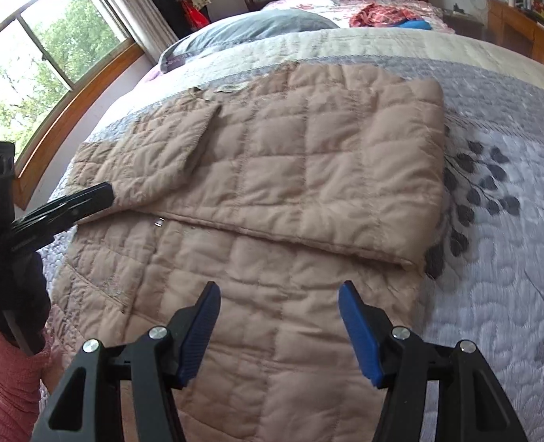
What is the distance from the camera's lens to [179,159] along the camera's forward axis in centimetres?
24.2

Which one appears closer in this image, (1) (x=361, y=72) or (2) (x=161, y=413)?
(2) (x=161, y=413)

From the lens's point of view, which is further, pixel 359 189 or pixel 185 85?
pixel 185 85

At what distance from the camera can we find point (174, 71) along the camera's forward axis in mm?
588

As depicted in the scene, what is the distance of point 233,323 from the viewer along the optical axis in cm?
15.3

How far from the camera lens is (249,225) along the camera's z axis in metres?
0.187

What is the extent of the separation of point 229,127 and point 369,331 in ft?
0.757

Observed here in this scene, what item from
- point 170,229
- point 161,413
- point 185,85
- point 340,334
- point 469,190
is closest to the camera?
point 161,413

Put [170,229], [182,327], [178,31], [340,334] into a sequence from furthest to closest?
[178,31] → [170,229] → [340,334] → [182,327]

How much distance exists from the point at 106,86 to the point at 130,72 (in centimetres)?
23.6

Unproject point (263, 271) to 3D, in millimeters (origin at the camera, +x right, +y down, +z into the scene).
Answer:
(-6, 35, 166)

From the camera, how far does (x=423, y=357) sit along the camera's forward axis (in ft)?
0.190

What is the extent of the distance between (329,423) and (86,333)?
0.874 feet

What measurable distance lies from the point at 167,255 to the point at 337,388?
0.576 ft

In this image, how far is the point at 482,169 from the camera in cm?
16.1

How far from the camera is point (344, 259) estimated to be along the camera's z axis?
0.157 m

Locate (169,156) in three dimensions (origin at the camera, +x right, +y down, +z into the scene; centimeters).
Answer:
(-11.7, -7.3, 25.3)

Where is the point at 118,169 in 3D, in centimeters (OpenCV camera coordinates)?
(-21.8, -7.4, 29.1)

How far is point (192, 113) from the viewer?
11.70 inches

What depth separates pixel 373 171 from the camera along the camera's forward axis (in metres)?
0.166

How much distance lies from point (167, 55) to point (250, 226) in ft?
3.431

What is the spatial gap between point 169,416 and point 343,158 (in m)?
0.192

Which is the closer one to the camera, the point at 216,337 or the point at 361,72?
the point at 216,337
